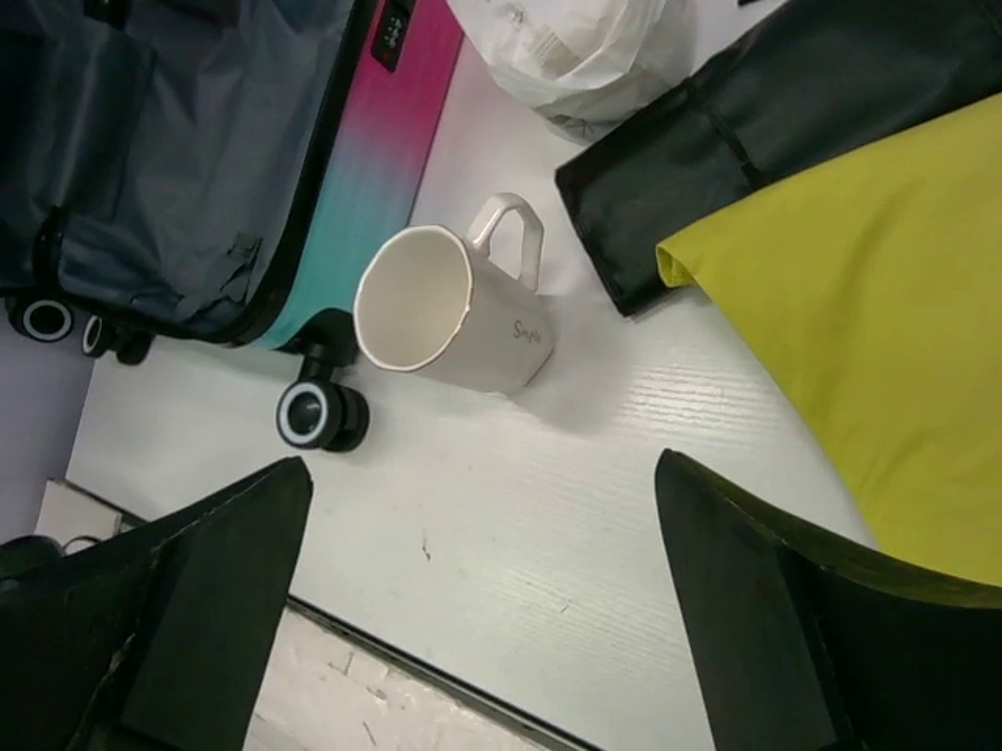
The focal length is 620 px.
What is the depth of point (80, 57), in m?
0.621
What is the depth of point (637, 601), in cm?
35.3
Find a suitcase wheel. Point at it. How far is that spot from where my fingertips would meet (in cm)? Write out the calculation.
Where the fingertips would meet: pixel (482, 460), depth ~ 14.9 cm
Suitcase wheel: pixel (321, 413), depth ~ 45.8 cm
Ahead = object depth - fingertip depth = 45.8 - 14.9 = 30.9 cm
Right of the fingertips ~ -13.0 cm
Down from the fingertips ~ 0.6 cm
Total distance = sqrt(ahead**2 + right**2 + down**2) = sqrt(30.9**2 + (-13.0)**2 + 0.6**2) = 33.5 cm
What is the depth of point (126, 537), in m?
0.093
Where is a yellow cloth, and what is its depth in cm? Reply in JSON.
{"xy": [854, 273], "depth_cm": 29.0}
